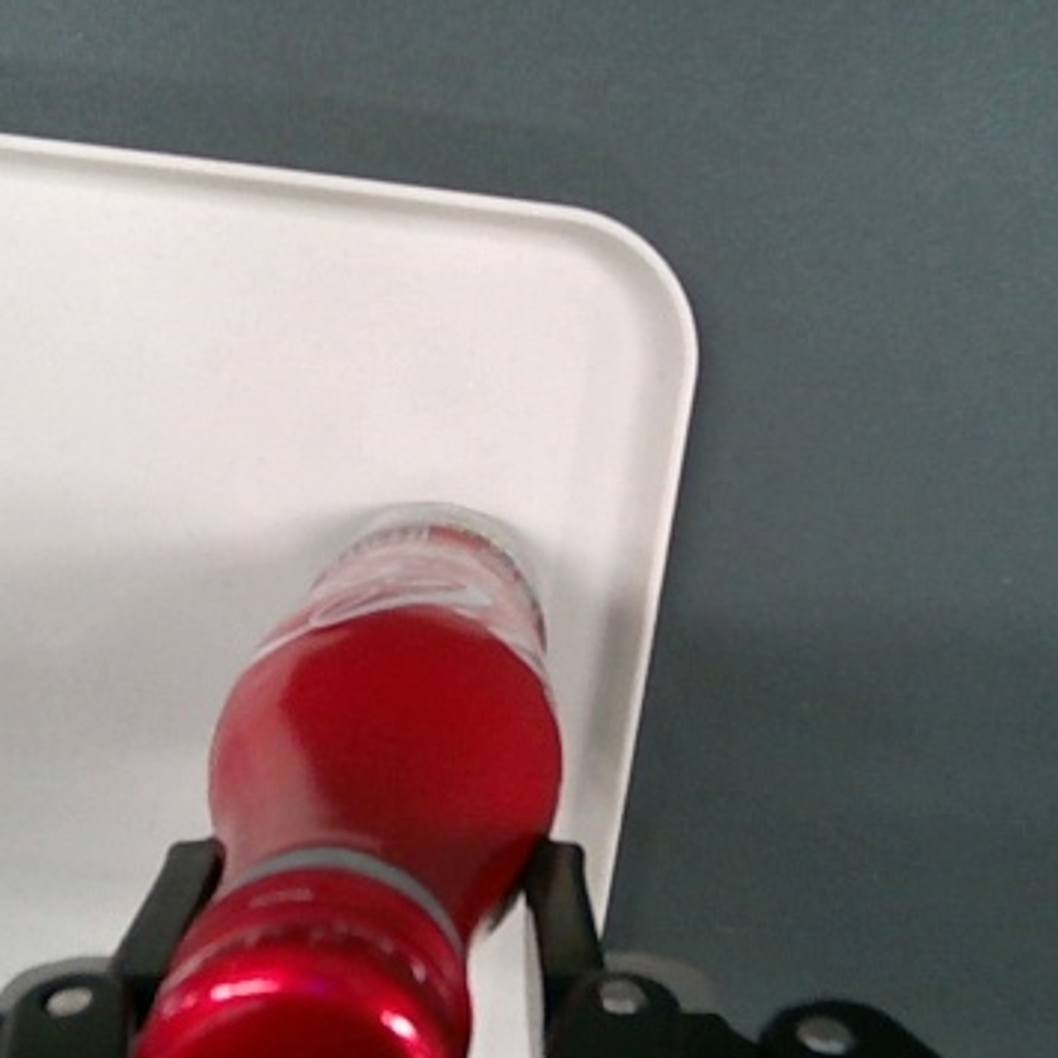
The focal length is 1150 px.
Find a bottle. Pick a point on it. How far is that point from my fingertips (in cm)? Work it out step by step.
Where the fingertips would meet: at (361, 903), depth ≈ 15.5 cm
Bottle: at (390, 759), depth ≈ 14.9 cm
Ahead = object depth − fingertip depth = 14.9 − 15.5 = -0.6 cm
Right of the fingertips ≈ 0.4 cm
Down from the fingertips ≈ -2.1 cm
Total distance = √(ahead² + right² + down²) = √((-0.6)² + 0.4² + (-2.1)²) = 2.2 cm
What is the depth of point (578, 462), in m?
0.285
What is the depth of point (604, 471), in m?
0.285
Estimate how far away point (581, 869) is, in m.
0.138
